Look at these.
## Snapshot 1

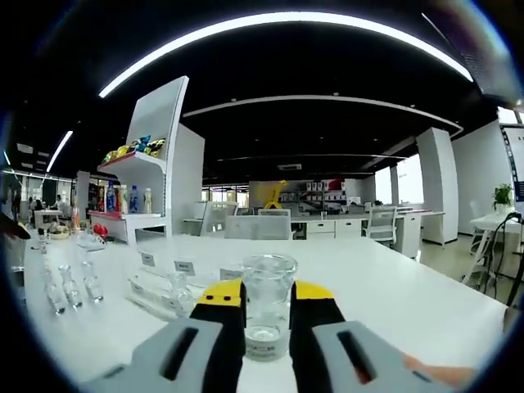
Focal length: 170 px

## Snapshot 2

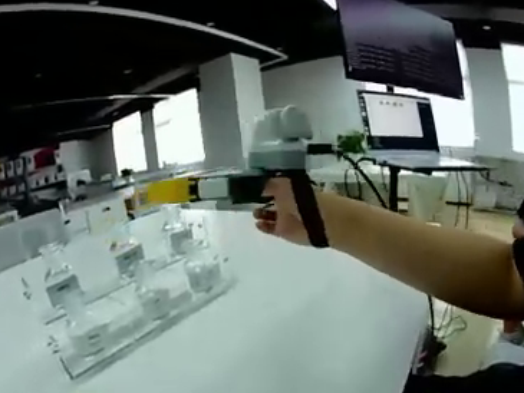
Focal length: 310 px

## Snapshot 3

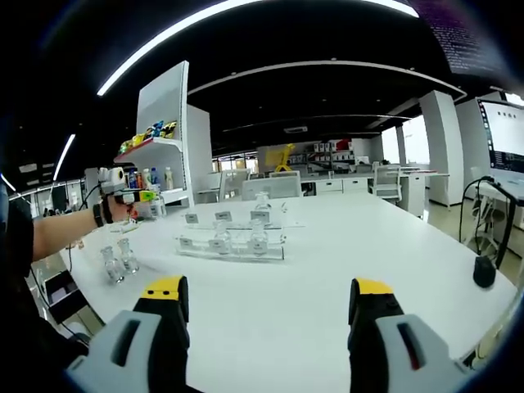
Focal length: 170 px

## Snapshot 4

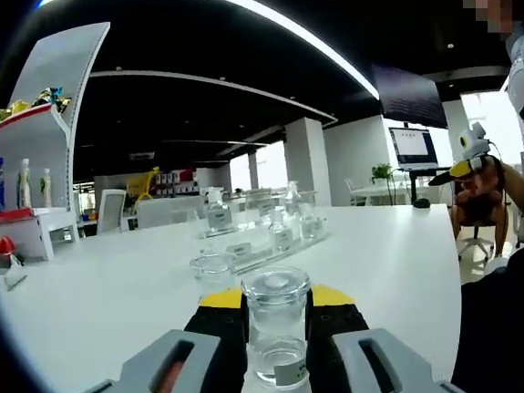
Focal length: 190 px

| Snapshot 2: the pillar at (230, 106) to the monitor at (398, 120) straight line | 13 ft |
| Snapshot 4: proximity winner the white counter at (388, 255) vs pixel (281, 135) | The white counter at (388, 255) |
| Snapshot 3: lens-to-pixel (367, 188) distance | 8 ft |
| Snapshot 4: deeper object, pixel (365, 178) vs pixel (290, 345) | Pixel (365, 178) |
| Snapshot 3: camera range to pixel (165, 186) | 4 ft |
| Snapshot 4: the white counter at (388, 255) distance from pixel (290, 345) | 1 ft |
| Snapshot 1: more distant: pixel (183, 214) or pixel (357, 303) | Pixel (183, 214) |
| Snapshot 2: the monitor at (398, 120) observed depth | 3 ft |
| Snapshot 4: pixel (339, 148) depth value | 17 ft |
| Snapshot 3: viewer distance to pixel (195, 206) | 4 ft |
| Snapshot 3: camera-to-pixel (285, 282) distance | 1 ft |
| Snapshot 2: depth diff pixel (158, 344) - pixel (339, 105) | -15 ft |
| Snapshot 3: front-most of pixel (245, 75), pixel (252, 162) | Pixel (245, 75) |
